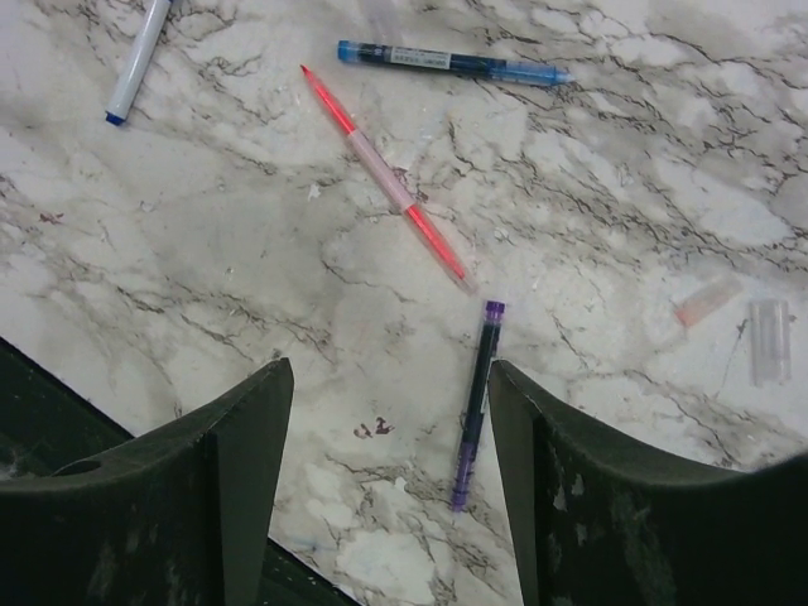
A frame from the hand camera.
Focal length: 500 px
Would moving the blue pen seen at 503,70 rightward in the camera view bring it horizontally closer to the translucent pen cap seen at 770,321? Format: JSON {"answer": "yes"}
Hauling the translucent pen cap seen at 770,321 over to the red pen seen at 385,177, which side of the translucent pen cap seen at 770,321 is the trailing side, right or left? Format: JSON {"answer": "right"}
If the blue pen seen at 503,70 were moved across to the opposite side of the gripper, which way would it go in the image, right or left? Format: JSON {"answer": "left"}
